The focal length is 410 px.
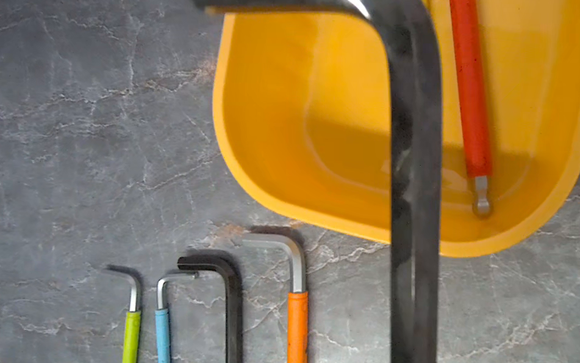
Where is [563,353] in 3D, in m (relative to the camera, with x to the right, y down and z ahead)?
(0.142, 0.084, 0.182)

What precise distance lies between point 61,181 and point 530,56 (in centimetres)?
32.3

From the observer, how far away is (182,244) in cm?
29.6

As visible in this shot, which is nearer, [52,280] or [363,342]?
[363,342]

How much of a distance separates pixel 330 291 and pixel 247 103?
0.110 meters

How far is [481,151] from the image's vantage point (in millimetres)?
196

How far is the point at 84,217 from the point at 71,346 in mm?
85

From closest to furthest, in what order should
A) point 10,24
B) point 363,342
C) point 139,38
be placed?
point 363,342 → point 139,38 → point 10,24

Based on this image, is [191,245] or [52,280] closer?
[191,245]

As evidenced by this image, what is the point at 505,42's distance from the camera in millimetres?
202

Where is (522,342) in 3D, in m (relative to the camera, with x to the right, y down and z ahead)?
(0.123, 0.080, 0.192)

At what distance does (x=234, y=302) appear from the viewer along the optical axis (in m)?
0.266

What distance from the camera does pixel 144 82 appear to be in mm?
317

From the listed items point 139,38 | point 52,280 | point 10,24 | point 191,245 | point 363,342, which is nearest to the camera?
point 363,342

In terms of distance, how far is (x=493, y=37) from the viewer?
0.206 metres

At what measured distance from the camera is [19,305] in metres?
0.359

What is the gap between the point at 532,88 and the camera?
0.194 meters

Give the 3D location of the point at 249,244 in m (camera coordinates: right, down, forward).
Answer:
(-0.021, 0.036, 0.264)

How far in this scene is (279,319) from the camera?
0.854 feet

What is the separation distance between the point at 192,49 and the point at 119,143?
0.262 ft

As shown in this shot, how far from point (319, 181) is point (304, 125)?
0.035m

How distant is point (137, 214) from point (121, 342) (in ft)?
0.269

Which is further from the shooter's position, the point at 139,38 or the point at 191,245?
the point at 139,38
